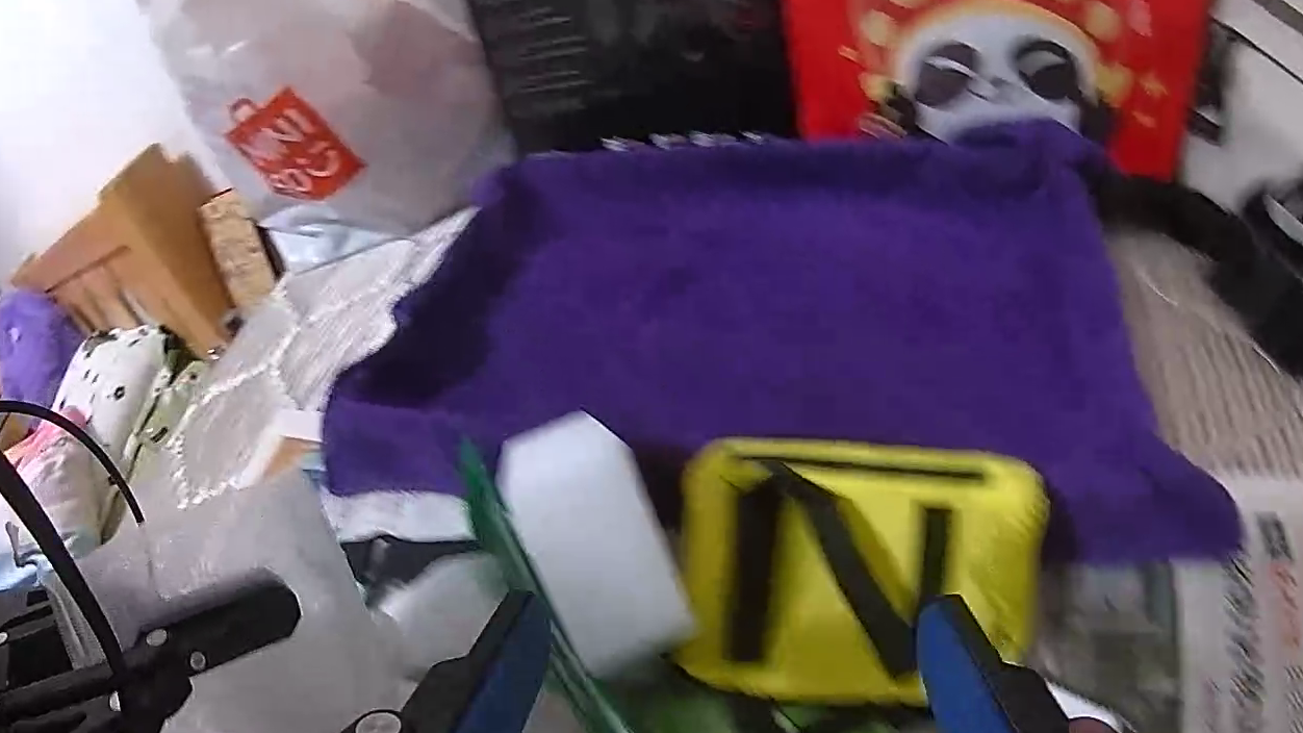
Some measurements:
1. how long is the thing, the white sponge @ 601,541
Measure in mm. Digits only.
61
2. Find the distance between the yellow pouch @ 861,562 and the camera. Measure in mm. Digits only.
169
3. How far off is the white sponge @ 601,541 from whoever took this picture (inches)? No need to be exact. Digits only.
6
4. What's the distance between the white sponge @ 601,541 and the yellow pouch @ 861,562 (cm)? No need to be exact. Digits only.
7
